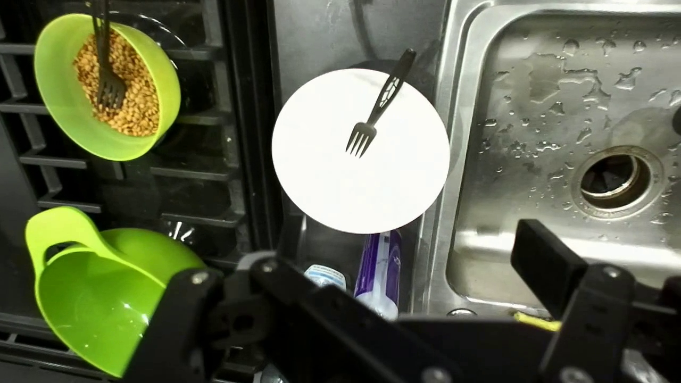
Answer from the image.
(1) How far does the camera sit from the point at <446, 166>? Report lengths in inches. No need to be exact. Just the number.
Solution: 15
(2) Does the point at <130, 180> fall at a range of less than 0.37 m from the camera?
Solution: no
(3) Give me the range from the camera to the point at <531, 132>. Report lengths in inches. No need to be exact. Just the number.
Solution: 22
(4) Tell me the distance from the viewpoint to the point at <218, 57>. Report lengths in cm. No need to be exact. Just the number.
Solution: 35
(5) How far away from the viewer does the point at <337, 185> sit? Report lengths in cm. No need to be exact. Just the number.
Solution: 44
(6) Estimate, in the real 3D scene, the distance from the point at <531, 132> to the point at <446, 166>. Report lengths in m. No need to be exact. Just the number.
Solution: 0.24
